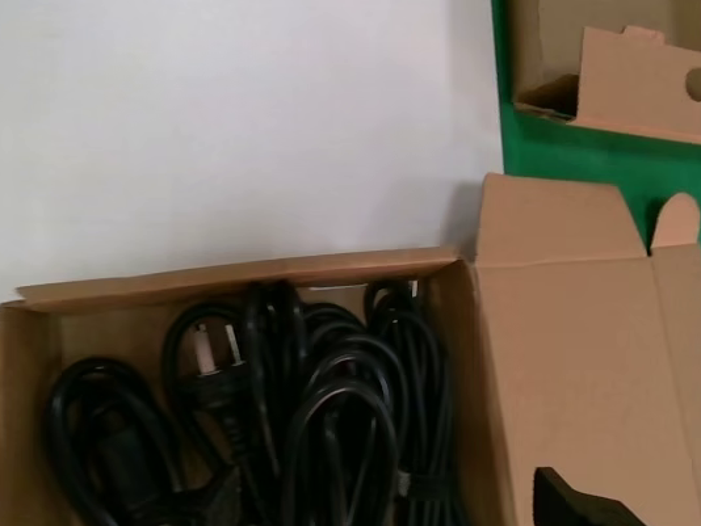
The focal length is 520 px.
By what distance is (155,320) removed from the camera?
0.235m

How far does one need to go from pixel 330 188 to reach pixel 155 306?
0.341ft

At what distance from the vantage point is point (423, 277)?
0.835ft

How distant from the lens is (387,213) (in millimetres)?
279

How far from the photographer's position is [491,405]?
22.5cm

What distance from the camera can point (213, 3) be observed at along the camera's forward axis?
265 mm

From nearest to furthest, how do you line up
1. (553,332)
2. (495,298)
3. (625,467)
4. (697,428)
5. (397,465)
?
(397,465)
(495,298)
(553,332)
(625,467)
(697,428)

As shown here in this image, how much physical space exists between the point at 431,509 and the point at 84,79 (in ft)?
0.837

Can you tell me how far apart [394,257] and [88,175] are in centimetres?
14.4

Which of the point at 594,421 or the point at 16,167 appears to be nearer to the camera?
the point at 16,167

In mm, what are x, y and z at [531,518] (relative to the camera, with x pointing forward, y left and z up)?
(221, -80, -113)

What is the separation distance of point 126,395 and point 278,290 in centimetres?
7.9

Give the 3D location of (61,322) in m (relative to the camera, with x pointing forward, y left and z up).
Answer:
(0.222, 0.125, -0.026)

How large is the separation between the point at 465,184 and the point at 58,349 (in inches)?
8.75

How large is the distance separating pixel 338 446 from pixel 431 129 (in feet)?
0.604

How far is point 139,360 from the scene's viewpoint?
0.231m

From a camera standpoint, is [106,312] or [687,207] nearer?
[106,312]

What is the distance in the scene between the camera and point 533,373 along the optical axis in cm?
24.3

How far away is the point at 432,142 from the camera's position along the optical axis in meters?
0.293

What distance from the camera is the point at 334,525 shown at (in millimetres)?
189

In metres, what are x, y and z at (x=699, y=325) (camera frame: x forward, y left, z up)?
(0.338, -0.234, -0.042)

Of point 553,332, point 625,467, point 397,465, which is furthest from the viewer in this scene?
point 625,467
